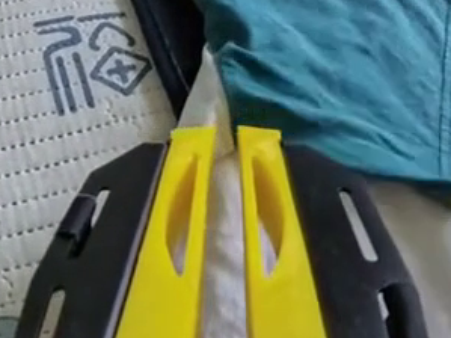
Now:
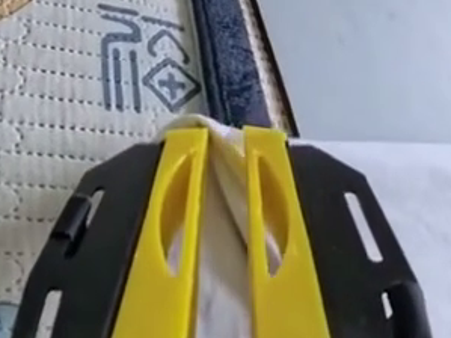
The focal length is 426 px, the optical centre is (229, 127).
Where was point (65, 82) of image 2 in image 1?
[17, 103]
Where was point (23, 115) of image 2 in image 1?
out of view
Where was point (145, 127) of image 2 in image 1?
[102, 118]
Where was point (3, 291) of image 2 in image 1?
out of view
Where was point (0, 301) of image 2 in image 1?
out of view
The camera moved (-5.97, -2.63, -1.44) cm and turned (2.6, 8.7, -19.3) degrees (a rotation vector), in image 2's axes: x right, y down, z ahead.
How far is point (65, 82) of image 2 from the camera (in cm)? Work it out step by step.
Same point in image 1: (17, 103)
Lens distortion: too large to triangulate
Depth ≈ 24.0 cm
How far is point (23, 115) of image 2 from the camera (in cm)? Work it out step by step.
Same point in image 1: out of view, so can't triangulate
Depth ≈ 21.7 cm
